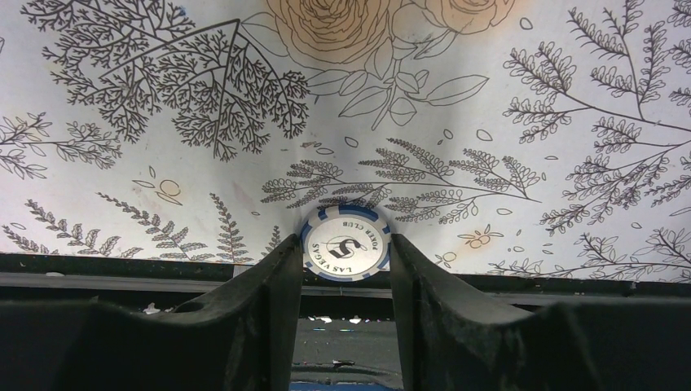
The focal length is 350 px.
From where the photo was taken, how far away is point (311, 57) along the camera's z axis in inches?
4.36

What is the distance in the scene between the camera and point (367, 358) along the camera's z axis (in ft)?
0.642

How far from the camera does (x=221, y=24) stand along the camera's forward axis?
0.344 ft

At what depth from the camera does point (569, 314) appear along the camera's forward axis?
33mm

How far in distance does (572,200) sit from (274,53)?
0.129m

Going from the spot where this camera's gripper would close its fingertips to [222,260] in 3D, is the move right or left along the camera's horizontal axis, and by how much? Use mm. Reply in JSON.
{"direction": "left", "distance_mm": 55}

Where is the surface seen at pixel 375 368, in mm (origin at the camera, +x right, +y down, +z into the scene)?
(15, 97, 202)

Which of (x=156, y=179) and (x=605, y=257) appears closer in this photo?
(x=156, y=179)

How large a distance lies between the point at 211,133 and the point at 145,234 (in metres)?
0.057

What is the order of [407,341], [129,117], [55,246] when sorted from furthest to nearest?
[55,246]
[129,117]
[407,341]

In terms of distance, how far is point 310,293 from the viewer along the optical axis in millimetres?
172

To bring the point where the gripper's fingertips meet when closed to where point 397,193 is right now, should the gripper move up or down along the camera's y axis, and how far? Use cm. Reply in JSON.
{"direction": "up", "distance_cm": 2.1}

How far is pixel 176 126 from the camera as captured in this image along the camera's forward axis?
12.2 cm

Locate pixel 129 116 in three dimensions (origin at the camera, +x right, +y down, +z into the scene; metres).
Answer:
(-0.075, -0.028, 0.119)

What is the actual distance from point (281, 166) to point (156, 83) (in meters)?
0.049

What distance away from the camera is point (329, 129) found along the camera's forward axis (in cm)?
12.4

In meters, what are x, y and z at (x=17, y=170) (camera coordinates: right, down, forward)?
(-0.123, -0.011, 0.129)

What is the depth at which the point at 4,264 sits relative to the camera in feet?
0.511

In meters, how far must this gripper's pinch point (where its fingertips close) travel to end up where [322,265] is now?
0.015

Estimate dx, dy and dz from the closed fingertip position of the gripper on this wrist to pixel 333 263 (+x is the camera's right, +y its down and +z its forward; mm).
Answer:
(-6, 9, 4)

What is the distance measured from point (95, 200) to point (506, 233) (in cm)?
16.9

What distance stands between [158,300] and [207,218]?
60 millimetres

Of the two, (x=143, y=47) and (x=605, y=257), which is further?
(x=605, y=257)

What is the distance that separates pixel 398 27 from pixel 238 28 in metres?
0.049

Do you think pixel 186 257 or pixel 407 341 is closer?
pixel 407 341

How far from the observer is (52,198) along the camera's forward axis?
0.136m

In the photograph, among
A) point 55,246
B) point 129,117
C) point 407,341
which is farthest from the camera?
point 55,246
